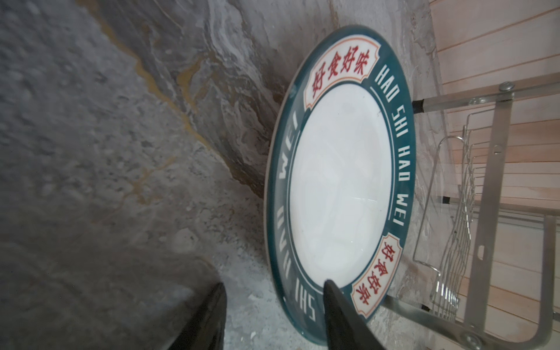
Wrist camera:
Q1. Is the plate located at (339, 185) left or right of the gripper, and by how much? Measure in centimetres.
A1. right: 4.7

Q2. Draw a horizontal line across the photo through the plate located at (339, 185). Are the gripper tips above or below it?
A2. Below.

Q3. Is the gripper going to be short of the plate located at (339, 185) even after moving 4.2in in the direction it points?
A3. No.

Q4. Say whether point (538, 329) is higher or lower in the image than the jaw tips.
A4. Lower.

